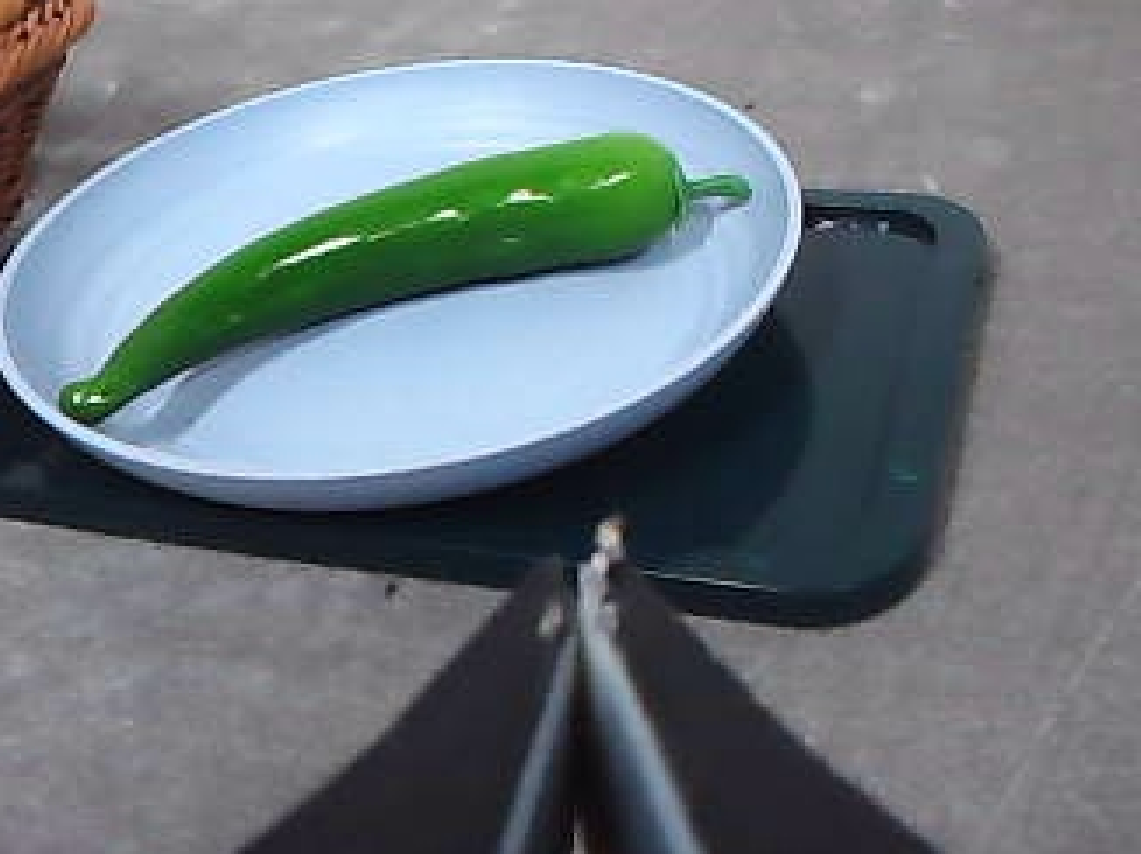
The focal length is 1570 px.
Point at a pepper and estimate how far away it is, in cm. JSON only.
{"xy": [589, 197], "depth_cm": 39.4}
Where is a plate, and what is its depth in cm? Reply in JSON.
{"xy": [463, 390], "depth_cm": 37.0}
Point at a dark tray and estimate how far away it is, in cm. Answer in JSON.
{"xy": [782, 495], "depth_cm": 33.2}
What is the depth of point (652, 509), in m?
0.332
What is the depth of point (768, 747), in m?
0.096
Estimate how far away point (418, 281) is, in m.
0.399
